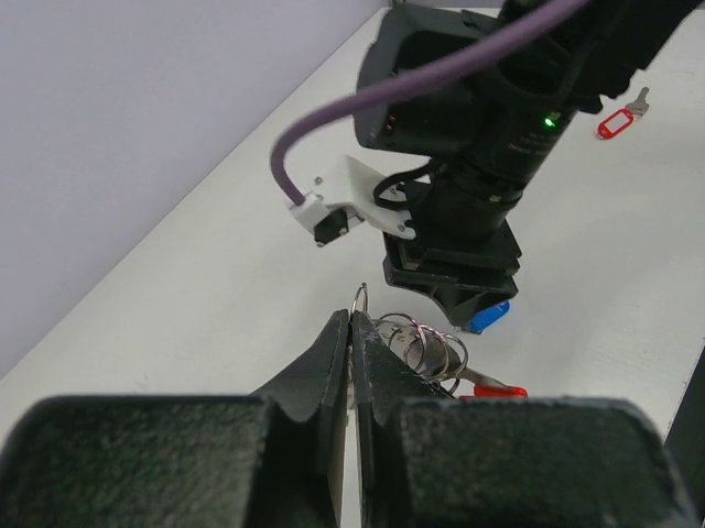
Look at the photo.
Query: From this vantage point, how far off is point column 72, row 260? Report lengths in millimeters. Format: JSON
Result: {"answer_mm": 622}
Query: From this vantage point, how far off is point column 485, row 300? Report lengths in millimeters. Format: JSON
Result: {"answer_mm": 344}
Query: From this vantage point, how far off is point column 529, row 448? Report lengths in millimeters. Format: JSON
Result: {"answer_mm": 32}
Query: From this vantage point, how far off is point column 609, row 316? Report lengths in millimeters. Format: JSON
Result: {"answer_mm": 389}
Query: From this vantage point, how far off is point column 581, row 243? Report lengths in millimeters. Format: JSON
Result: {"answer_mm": 439}
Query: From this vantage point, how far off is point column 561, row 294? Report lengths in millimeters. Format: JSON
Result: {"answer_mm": 415}
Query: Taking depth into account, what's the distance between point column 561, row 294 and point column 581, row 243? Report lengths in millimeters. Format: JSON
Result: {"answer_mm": 64}
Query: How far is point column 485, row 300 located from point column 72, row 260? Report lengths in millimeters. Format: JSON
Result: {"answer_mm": 586}
